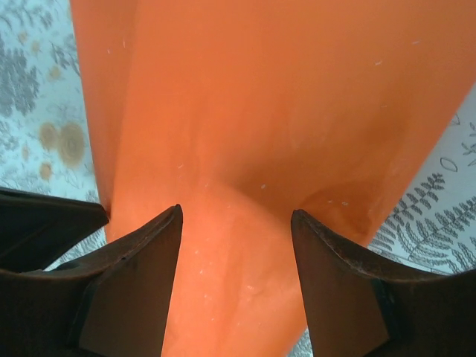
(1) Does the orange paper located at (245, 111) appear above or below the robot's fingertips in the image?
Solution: Above
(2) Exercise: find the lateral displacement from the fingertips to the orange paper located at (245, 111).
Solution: Right by 0.5 centimeters
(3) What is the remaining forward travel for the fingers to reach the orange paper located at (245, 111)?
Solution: 7.3 centimeters
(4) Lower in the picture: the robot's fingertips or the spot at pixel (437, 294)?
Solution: The spot at pixel (437, 294)
